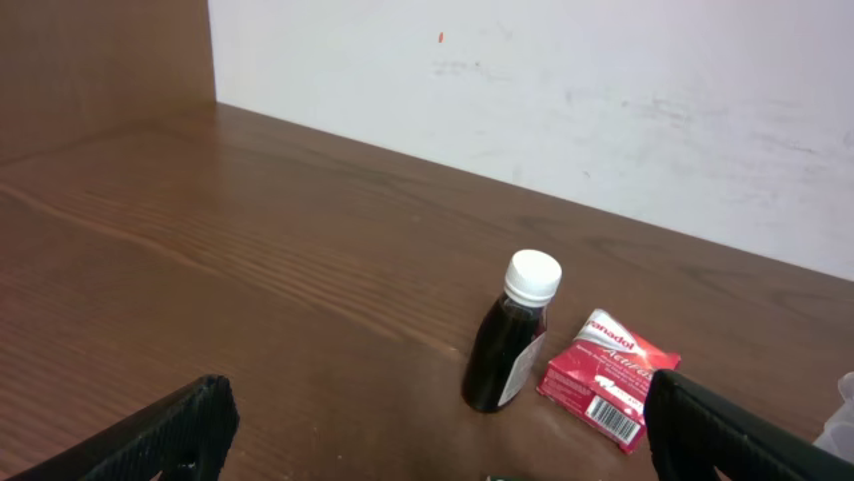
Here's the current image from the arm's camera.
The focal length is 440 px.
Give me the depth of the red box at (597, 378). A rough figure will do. 0.29 m from the camera.
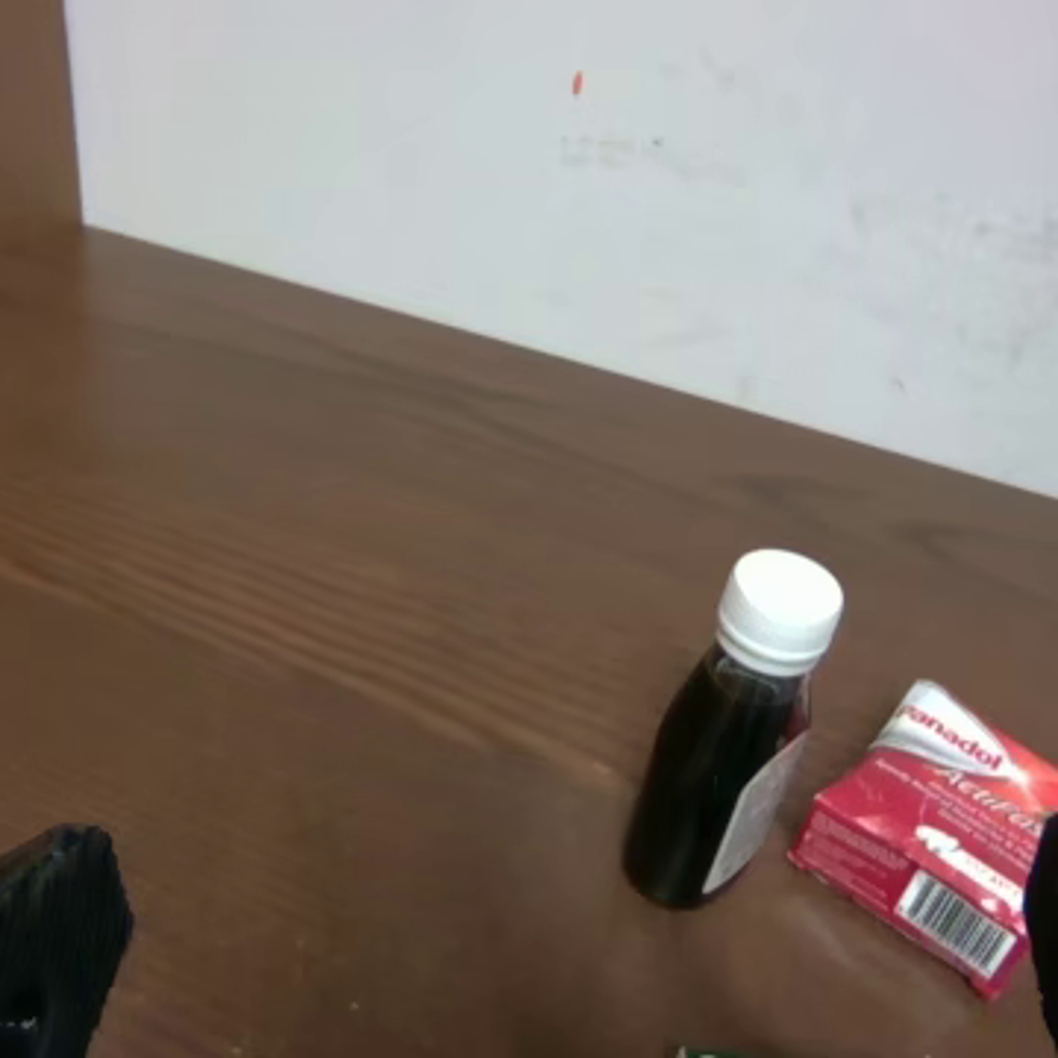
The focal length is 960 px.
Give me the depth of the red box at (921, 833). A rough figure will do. 0.29 m from the camera.
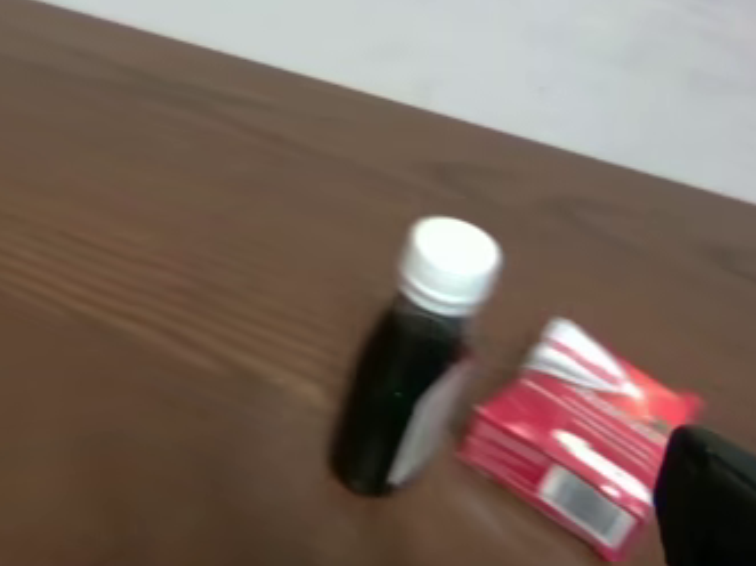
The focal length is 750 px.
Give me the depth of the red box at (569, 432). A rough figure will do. 0.29 m from the camera.
